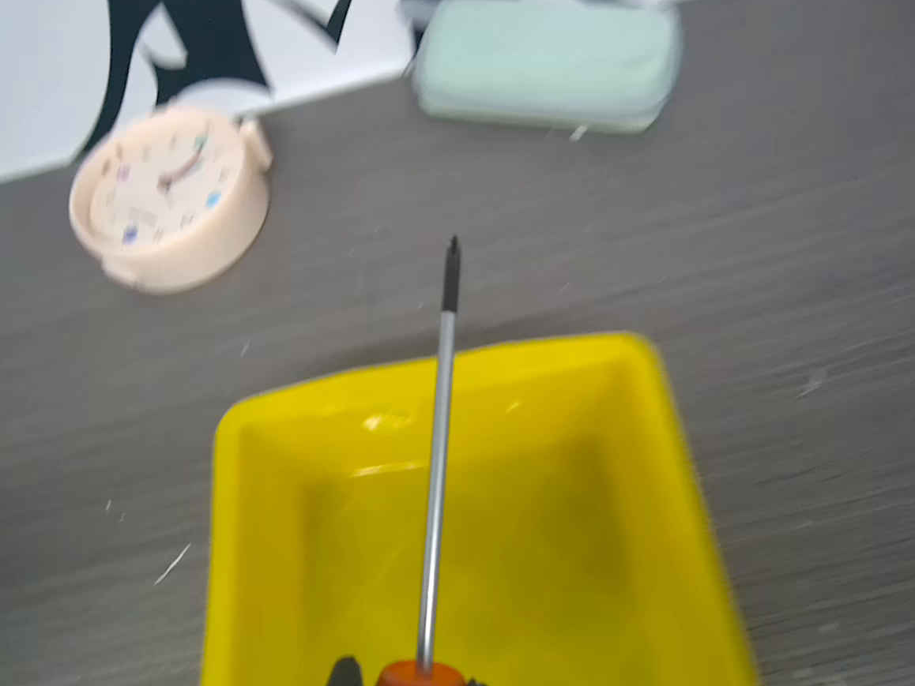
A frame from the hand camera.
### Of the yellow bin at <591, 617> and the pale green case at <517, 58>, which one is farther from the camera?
That's the pale green case.

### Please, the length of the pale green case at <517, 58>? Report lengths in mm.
About 167 mm.

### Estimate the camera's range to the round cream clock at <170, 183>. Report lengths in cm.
I'd say 34.3 cm.

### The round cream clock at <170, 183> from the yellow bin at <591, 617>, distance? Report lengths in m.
Around 0.344 m.

